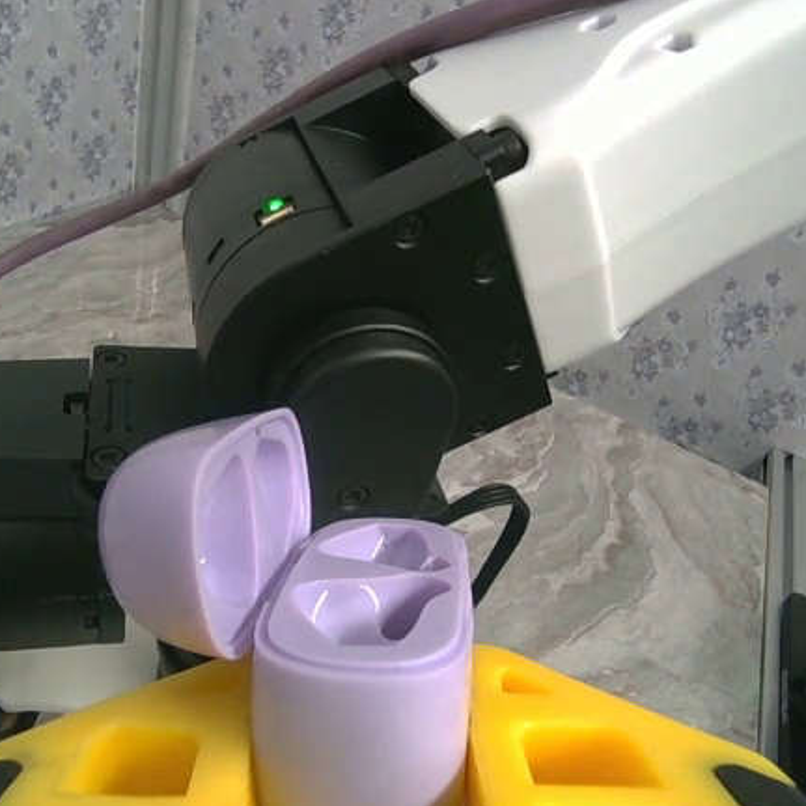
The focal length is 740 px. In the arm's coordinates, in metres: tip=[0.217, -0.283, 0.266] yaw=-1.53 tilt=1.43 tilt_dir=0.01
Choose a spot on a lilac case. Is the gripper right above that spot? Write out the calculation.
Lilac case: pixel (355, 614)
Where the gripper would land: (364, 690)
Offset right in the picture ≈ -0.005 m
Offset up in the picture ≈ -0.008 m, after correcting for the viewing angle (in raw pixels, the point is above the landing spot)
Picture right, in the arm's axes = (cos(yaw), sin(yaw)) = (cos(-1.53), sin(-1.53)) = (0.041, -0.999)
Picture up, in the arm's axes = (-sin(yaw), cos(yaw)) = (0.999, 0.041)
Move = offset right × picture right + offset up × picture up = -0.005 × (0.041, -0.999) + (-0.008) × (0.999, 0.041) = (-0.008, 0.005) m
Goal = tip + move = (0.217, -0.283) + (-0.008, 0.005) = (0.209, -0.278) m
Length of the move = √((-0.008)² + 0.005²) = 0.009 m
Lined up (within 0.02 m)? 0.009 < 0.02, so yes
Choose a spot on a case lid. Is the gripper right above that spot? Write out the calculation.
Case lid: pixel (206, 512)
Where the gripper would land: (364, 690)
Offset right in the picture ≈ -0.022 m
Offset up in the picture ≈ -0.005 m, after correcting for the viewing angle (in raw pixels, the point is above the landing spot)
Picture right, in the arm's axes = (cos(yaw), sin(yaw)) = (cos(-1.53), sin(-1.53)) = (0.041, -0.999)
Picture up, in the arm's axes = (-sin(yaw), cos(yaw)) = (0.999, 0.041)
Move = offset right × picture right + offset up × picture up = -0.022 × (0.041, -0.999) + (-0.005) × (0.999, 0.041) = (-0.006, 0.022) m
Goal = tip + move = (0.217, -0.283) + (-0.006, 0.022) = (0.211, -0.261) m
Length of the move = √((-0.006)² + 0.022²) = 0.023 m
Lined up (within 0.02 m)? 0.023 ≥ 0.02, so no
